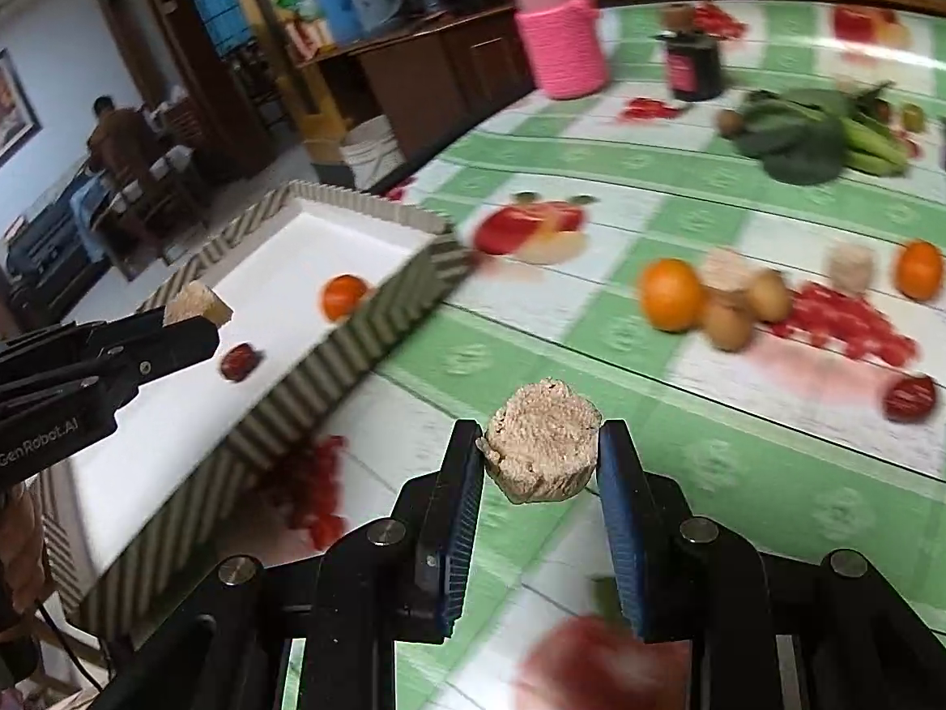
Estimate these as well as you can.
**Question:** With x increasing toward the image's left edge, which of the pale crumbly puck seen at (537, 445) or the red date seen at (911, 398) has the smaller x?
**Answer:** the red date

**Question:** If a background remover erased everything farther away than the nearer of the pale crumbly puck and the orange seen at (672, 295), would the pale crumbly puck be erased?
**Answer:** no

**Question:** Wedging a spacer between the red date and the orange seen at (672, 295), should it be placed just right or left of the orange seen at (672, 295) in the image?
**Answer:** right

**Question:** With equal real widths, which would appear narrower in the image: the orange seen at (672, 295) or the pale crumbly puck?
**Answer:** the orange

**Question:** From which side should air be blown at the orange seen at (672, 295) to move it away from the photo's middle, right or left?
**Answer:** left

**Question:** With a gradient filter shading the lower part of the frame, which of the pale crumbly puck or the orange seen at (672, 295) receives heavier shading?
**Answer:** the pale crumbly puck

